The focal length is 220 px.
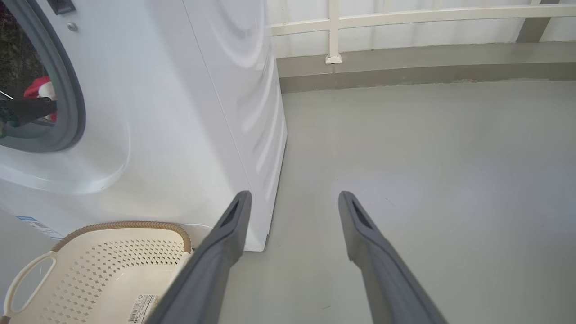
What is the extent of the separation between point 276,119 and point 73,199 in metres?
0.47

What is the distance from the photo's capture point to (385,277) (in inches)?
2.56

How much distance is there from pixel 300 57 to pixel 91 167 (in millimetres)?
1080

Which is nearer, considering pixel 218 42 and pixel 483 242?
pixel 218 42

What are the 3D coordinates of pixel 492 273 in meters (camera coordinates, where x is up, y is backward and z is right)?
(-0.179, -0.404, 0.395)

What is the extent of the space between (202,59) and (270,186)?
33.0 centimetres

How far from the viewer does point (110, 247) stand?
0.47 meters

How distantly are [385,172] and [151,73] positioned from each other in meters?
0.58

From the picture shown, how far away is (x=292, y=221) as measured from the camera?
549mm

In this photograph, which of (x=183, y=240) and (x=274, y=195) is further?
(x=274, y=195)

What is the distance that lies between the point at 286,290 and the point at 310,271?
0.202 ft

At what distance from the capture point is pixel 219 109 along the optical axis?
0.28 m

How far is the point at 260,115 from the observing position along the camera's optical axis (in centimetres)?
45.2

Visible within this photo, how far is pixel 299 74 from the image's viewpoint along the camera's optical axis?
3.276 feet

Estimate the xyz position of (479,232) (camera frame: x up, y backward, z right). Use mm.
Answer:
(-113, -462, 418)

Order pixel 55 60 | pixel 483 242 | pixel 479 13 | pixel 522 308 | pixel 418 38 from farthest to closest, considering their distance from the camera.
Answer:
pixel 418 38, pixel 479 13, pixel 483 242, pixel 522 308, pixel 55 60

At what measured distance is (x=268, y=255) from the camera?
49.7cm

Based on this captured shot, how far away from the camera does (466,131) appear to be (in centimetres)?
68.7

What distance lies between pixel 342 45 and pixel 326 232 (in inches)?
39.61

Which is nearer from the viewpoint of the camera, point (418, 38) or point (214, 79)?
point (214, 79)

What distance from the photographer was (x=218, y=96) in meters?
0.27

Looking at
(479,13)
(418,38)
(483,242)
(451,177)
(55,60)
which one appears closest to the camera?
(55,60)

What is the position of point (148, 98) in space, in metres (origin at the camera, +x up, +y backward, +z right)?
(0.083, -0.224, -0.141)
